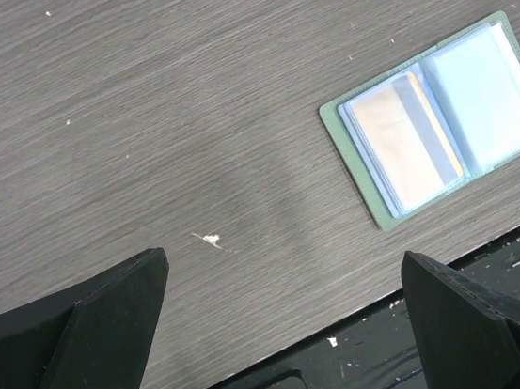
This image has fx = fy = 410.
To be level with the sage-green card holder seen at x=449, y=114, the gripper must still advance 15.7 centimeters.
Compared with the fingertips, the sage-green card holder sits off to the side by 11.8 centimeters right.
